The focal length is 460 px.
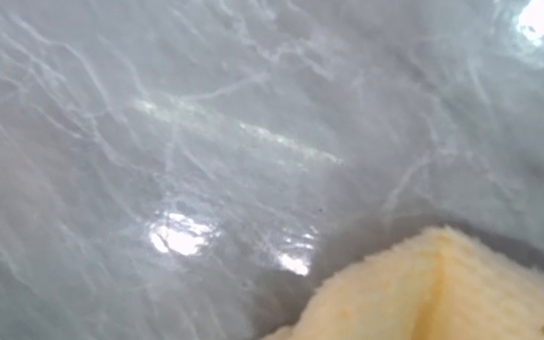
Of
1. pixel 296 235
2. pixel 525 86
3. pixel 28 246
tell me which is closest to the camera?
pixel 525 86

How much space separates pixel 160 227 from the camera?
4.15 inches

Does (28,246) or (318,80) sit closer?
(318,80)

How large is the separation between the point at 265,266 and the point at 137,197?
0.101 ft

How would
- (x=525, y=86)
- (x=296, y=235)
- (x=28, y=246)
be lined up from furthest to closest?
1. (x=28, y=246)
2. (x=296, y=235)
3. (x=525, y=86)

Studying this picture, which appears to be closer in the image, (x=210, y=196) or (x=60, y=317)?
(x=210, y=196)

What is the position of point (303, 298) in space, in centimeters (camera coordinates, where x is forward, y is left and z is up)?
(9.8, -0.7, -2.6)

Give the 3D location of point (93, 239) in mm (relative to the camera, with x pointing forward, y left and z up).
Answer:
(112, 39, -15)

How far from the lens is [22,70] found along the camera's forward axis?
0.346 feet

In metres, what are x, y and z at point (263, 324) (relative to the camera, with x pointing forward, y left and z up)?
(0.103, 0.001, -0.032)

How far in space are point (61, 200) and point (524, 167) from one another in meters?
0.098

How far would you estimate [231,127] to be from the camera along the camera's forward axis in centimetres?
9.3

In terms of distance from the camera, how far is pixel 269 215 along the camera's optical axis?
0.314 ft

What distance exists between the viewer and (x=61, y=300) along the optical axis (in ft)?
0.396

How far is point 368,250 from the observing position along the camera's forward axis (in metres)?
0.090

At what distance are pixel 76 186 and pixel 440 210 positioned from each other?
7.8cm

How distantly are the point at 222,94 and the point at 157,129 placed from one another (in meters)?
0.016

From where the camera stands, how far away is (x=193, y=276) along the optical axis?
0.106 m

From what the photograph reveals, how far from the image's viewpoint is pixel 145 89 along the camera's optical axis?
97 mm

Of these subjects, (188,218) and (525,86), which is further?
(188,218)

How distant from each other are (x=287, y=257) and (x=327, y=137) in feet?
0.085

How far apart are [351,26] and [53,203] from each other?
0.251 ft

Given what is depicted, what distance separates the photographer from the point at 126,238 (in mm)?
109
